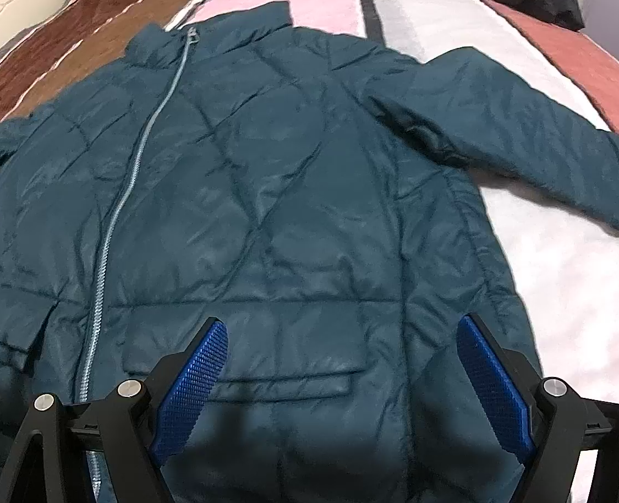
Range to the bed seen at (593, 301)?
Depth: 18.8 centimetres.

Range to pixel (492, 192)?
Depth: 24.1 centimetres.

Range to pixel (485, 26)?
Depth: 47.2 centimetres.

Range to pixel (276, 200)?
Depth: 22.5 centimetres.

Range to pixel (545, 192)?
Depth: 22.5 centimetres.

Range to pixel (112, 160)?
Depth: 25.6 centimetres.

